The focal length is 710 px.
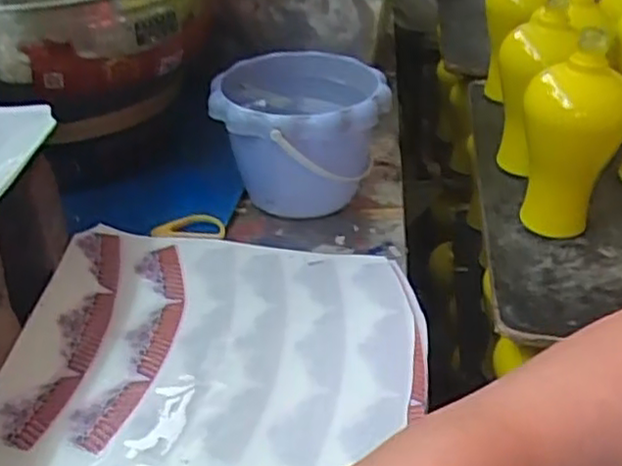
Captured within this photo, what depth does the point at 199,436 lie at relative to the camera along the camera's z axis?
0.438 meters

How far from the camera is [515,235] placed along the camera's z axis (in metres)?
0.766

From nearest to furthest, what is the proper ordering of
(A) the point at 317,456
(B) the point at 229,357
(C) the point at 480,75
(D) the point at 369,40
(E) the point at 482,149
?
(A) the point at 317,456 < (B) the point at 229,357 < (D) the point at 369,40 < (E) the point at 482,149 < (C) the point at 480,75

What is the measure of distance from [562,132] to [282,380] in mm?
360

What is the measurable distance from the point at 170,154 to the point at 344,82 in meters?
0.176

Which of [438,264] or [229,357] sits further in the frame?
[438,264]

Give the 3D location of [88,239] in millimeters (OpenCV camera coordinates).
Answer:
(-178, 5, 566)

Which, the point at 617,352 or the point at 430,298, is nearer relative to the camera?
the point at 617,352

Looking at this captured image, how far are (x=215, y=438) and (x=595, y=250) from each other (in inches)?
19.11

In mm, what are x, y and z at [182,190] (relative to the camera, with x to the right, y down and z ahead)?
(-121, -40, 668)

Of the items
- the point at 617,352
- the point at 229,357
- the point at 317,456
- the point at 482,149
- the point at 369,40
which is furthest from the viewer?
the point at 482,149

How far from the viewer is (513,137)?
85.6cm

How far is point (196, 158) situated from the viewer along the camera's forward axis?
0.678 metres

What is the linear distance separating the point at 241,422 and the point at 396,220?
272 millimetres

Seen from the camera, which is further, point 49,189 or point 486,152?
point 486,152

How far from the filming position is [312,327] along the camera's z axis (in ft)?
1.694

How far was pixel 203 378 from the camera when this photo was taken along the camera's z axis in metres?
0.480

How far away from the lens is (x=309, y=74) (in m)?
0.676

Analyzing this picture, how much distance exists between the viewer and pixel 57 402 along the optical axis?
0.459m

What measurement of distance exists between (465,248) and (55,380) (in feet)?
3.127

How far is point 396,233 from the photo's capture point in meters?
0.634

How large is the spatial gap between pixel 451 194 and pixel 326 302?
82.5 cm

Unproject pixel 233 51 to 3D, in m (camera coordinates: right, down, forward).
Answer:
(-0.090, -0.212, 0.825)
